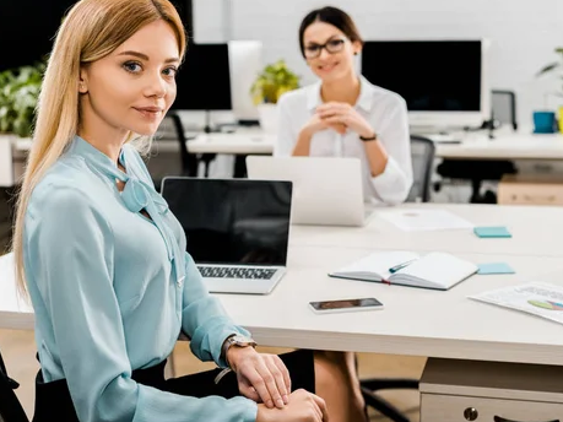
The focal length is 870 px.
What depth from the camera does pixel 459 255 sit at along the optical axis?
217 cm

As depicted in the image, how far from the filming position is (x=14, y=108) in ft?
15.1

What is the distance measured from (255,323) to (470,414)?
440 millimetres

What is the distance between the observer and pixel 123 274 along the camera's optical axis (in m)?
1.36

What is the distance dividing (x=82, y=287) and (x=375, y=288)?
2.61 feet

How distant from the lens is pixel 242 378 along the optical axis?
1.50 metres

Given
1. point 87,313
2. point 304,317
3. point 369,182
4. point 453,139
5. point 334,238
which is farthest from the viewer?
point 453,139

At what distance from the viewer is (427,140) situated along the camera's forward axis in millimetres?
3313

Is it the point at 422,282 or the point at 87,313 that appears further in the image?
the point at 422,282

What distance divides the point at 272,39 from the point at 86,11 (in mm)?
4917

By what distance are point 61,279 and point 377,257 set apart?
1.00 metres

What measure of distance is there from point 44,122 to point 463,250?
3.93 ft

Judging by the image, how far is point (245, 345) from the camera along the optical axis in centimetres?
155

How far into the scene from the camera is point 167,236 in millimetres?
1479

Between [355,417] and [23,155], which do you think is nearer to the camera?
[355,417]

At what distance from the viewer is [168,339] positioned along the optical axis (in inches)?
57.5

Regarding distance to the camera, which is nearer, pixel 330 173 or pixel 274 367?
pixel 274 367

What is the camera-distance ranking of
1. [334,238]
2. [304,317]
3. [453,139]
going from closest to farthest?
[304,317] → [334,238] → [453,139]

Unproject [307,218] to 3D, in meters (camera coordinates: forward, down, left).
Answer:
(2.53, 0.02, -0.07)

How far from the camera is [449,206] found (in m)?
2.83

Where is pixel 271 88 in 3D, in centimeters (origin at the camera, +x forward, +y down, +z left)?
(483, -67, 5)

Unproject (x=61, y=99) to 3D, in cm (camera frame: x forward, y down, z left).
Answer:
(138, -17, 34)

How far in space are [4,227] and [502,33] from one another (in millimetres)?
3548
